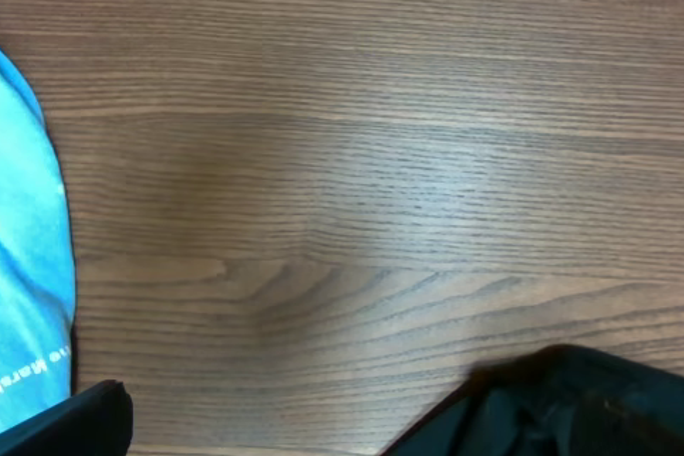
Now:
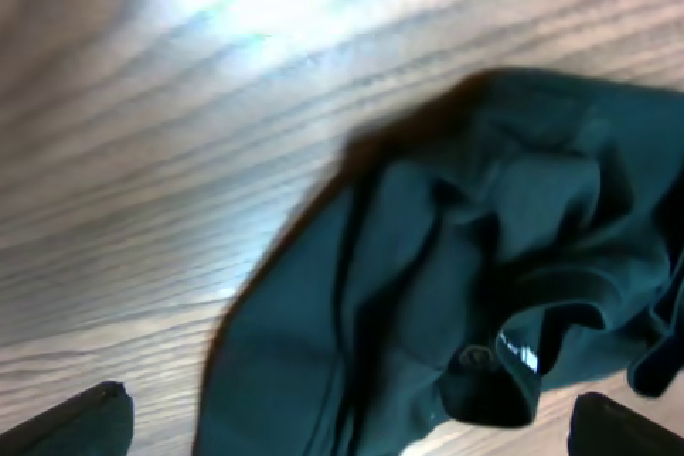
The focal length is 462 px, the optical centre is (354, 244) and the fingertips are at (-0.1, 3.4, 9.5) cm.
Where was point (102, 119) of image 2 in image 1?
[341, 331]
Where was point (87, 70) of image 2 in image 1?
[343, 307]
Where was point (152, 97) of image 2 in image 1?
[368, 325]
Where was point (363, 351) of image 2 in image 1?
out of view
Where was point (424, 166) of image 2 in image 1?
[513, 396]
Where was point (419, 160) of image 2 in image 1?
[511, 392]
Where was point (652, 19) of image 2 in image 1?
out of view
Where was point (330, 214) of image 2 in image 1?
[450, 414]
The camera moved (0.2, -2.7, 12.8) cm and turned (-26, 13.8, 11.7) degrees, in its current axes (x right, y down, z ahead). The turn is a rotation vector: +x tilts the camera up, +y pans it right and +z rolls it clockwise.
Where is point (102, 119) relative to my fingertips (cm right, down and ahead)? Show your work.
Same point in image 1: (341, 331)
Lens distortion: small
Without the rotation = (341, 331) rotated by (26, -13.8, -11.7) degrees = (221, 130)
Parallax in x = 221 − 102 = 119 px
Pixels from centre = 221 − 354 = -133 px
Depth = (focal length × move right − pixels from centre × move ahead) / parallax = (462 × 0.2 − (-133) × 12.8) / 119 = (92.4 − (-1702.4)) / 119 = 1794.8 / 119 = 15.1 cm
Right of the camera = (x − centre x) × depth / focal length = (102 − 354) × 15.1 / 462 = -8.2 cm
Down from the camera = (y − centre y) × depth / focal length = (119 − 244) × 15.1 / 462 = -4.1 cm
From the fingertips = (right, down, depth) − fingertips = (-8.2, -4.1, 15.1) − (-0.1, 3.4, 9.5) = (-8.1, -7.5, 5.6) cm
Between the fingers? no
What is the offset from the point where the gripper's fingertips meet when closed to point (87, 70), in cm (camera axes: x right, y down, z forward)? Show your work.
Same point in image 1: (343, 307)
Lens distortion: small
Without the rotation = (343, 307) rotated by (26, -13.8, -11.7) degrees = (216, 104)
Parallax in x = 216 − 87 = 129 px
Pixels from centre = 216 − 354 = -138 px
Depth = (focal length × move right − pixels from centre × move ahead) / parallax = (462 × 0.2 − (-138) × 12.8) / 129 = (92.4 − (-1766.4)) / 129 = 1858.8 / 129 = 14.4 cm
Right of the camera ≈ -8.5 cm
Down from the camera ≈ -5.5 cm
From the fingertips = (right, down, depth) − fingertips = (-8.5, -5.5, 14.4) − (-0.1, 3.4, 9.5) = (-8.4, -8.9, 4.9) cm
Between the fingers? no
